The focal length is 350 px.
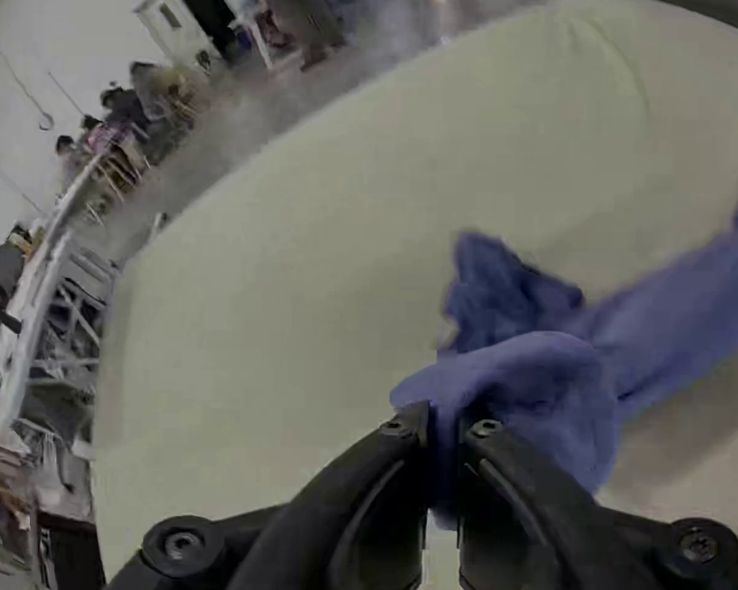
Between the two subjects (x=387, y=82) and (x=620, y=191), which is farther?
(x=387, y=82)

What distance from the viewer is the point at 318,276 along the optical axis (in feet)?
1.77

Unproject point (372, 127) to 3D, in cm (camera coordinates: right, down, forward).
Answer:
(-0.3, -36.1, 69.9)

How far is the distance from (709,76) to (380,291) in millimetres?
727

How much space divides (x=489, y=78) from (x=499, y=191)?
351mm

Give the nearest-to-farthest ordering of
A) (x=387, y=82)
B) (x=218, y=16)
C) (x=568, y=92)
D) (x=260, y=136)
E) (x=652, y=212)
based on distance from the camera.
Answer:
(x=652, y=212), (x=568, y=92), (x=387, y=82), (x=260, y=136), (x=218, y=16)

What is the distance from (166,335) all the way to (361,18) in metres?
4.14

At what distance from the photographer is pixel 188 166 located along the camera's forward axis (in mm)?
2886

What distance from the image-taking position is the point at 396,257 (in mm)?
483

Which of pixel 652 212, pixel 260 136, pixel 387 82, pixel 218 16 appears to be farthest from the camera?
pixel 218 16

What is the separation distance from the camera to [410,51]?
2.04 metres

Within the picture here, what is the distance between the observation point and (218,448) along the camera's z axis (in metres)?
0.48

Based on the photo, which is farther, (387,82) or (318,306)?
(387,82)

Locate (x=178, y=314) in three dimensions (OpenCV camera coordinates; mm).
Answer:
(-416, 51, 701)

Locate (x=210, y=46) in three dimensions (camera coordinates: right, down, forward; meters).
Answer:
(-2.985, -4.078, 4.652)

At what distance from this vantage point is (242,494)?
1.376ft

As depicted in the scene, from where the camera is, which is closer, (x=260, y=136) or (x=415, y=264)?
(x=415, y=264)

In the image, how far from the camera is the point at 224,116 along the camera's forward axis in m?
3.22

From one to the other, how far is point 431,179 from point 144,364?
0.72 metres

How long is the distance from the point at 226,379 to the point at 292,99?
8.425ft

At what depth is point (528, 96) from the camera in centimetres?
52.0

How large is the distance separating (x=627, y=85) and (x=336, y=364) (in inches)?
26.56

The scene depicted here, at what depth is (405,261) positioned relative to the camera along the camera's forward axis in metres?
0.47
